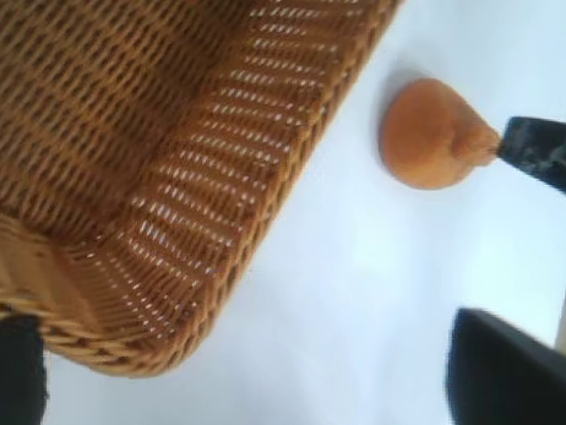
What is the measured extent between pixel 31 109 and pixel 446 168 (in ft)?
0.943

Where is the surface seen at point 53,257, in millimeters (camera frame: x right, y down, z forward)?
(-112, 22, 303)

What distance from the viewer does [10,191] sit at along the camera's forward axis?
0.964 ft

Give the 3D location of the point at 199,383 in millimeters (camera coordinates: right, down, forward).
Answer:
(-55, 113, 413)

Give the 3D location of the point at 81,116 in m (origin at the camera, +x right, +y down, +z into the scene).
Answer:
(-0.100, -0.047, 0.310)

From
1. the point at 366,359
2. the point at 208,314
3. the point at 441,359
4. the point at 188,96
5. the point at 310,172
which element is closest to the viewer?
the point at 208,314

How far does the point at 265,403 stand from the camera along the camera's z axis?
454 millimetres

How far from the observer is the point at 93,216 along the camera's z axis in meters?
0.323

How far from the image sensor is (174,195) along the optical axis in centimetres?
32.5

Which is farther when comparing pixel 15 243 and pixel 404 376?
pixel 404 376

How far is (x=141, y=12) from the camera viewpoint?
32.0cm

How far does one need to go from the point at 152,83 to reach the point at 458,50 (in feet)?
0.920

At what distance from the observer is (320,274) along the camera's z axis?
464 millimetres

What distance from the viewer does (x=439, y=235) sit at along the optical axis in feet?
1.780

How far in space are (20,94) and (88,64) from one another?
0.121ft

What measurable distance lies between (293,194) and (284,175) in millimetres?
136

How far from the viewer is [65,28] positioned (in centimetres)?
29.7

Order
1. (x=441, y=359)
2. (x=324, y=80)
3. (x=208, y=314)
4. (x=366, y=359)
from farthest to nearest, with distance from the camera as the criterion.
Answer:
1. (x=441, y=359)
2. (x=366, y=359)
3. (x=324, y=80)
4. (x=208, y=314)

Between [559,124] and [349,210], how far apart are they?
19.8 centimetres

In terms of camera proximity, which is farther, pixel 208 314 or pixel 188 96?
pixel 188 96

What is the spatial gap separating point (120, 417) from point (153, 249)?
0.425 ft

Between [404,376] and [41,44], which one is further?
[404,376]

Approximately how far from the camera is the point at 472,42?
51.9cm
